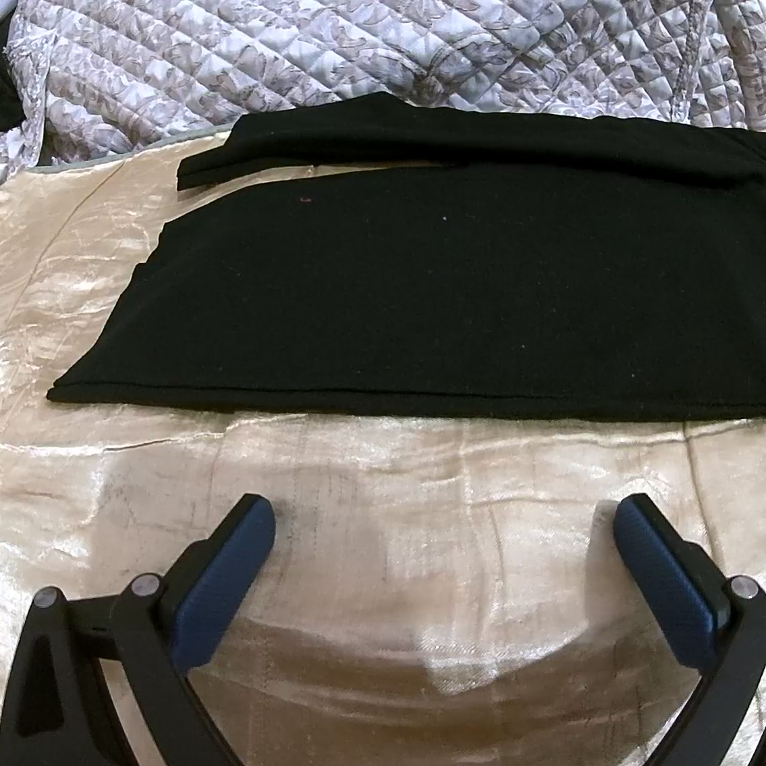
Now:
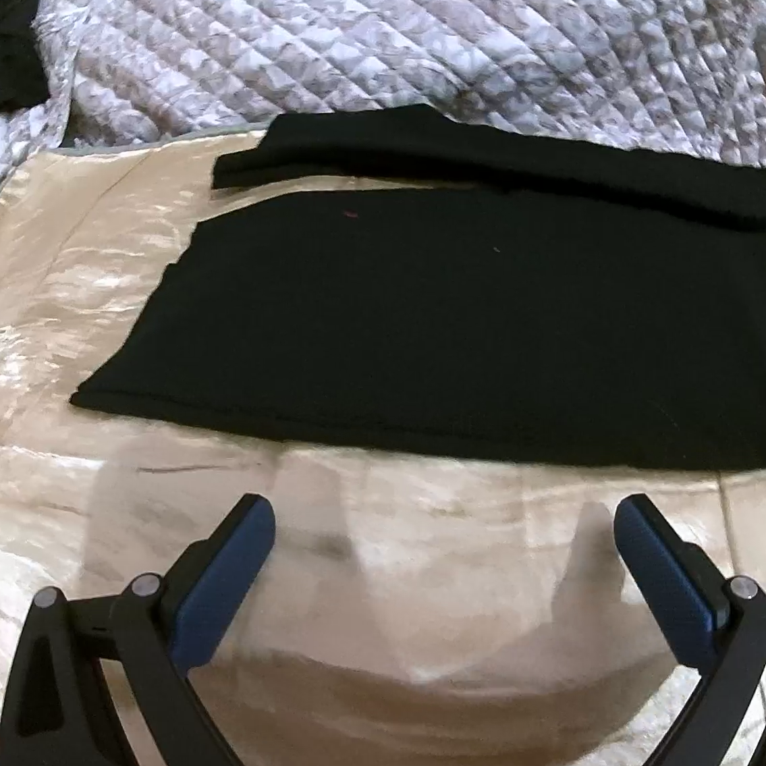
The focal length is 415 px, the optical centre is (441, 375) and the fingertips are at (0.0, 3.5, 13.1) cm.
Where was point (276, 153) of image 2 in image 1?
[236, 150]
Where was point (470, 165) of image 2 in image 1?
[428, 144]
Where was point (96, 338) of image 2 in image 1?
[72, 338]
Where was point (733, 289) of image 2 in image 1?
[702, 243]
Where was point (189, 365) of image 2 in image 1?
[153, 351]
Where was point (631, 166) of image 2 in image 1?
[590, 132]
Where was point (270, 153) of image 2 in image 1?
[231, 150]
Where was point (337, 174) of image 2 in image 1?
[295, 164]
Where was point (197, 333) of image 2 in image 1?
[161, 322]
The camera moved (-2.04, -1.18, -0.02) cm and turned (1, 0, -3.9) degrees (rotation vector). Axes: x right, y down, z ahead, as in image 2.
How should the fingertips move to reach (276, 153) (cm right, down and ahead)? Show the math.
Same point in image 1: (236, 150)
Lens distortion: too large to triangulate
Depth by eye ~ 23.6 cm
Right of the camera ~ -11.2 cm
Down from the camera ~ -15.0 cm
From the fingertips = (right, down, depth) - fingertips = (-11.2, -15.0, 23.6) - (0.0, 3.5, 13.1) = (-11.2, -18.5, 10.5) cm
If I closed now, would that point be between the fingertips? no
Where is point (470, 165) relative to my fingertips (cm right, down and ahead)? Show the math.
Same point in image 1: (428, 144)
Lens distortion: too large to triangulate
Depth by eye ~ 23.2 cm
Right of the camera ~ 1.8 cm
Down from the camera ~ -13.0 cm
From the fingertips = (right, down, depth) - fingertips = (1.8, -13.0, 23.2) - (0.0, 3.5, 13.1) = (1.8, -16.5, 10.1) cm
If I closed now, would that point be between the fingertips? no
